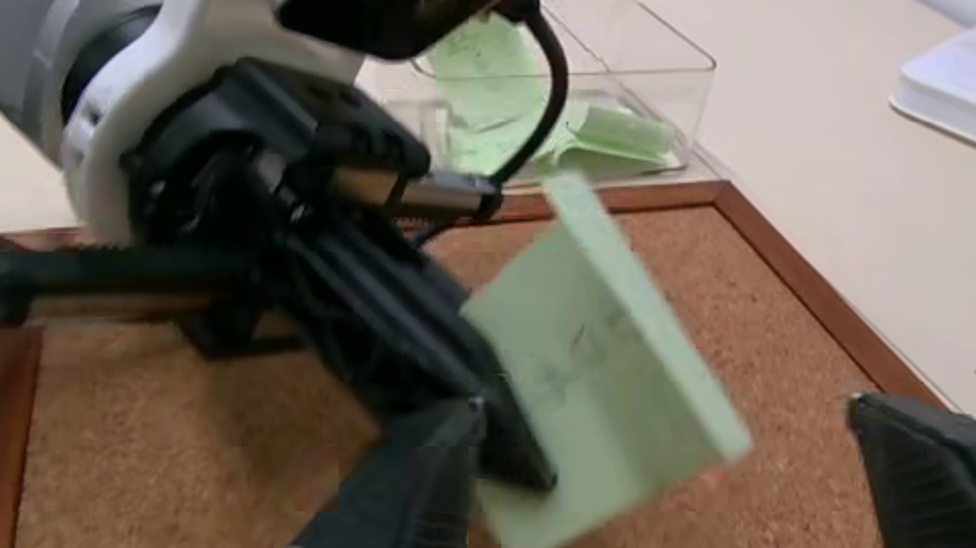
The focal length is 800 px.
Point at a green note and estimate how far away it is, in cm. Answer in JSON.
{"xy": [632, 415], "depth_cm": 14.1}
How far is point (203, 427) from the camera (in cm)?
22.0
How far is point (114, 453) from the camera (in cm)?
20.9
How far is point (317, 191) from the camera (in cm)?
15.8
